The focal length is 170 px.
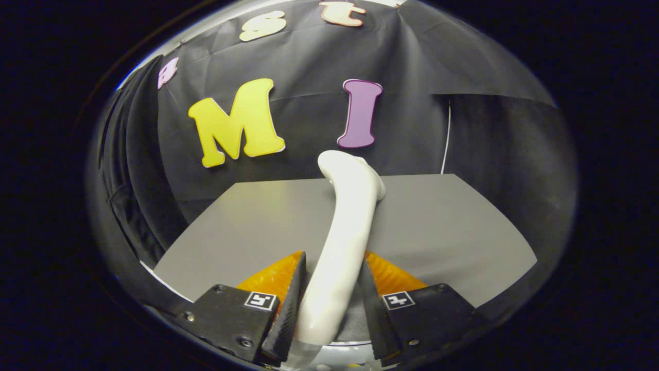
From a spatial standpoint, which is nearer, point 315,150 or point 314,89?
point 314,89

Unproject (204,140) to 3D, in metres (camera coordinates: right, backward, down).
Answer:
(-0.493, -0.459, -0.205)

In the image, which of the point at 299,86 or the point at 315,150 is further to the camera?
the point at 315,150

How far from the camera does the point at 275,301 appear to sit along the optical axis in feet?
0.20

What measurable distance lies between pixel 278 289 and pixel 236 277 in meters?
0.07

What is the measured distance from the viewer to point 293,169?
0.59 metres

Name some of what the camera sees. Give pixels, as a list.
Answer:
- white garment steamer (342,226)
- thin white cord (447,139)

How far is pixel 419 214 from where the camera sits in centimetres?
17.3

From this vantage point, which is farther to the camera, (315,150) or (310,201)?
(315,150)

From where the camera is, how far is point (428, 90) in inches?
15.83

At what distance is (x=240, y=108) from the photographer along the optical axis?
1.446 ft

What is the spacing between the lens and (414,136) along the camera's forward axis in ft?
1.70

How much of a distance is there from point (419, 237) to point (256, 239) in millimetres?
174

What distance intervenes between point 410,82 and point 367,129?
262mm

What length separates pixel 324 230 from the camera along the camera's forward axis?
0.17 m

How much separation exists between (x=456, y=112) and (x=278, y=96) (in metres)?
0.61

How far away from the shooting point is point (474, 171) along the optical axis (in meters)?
0.38

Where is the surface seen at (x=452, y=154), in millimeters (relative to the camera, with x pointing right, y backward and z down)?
(430, -477, -135)
